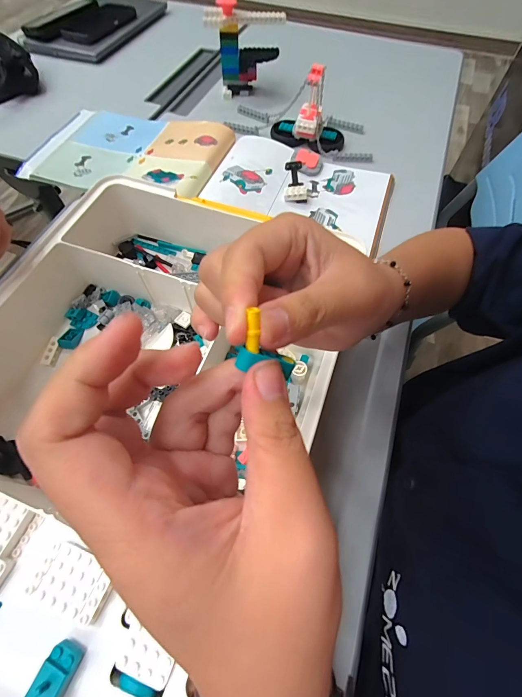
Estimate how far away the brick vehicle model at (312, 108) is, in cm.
48.8
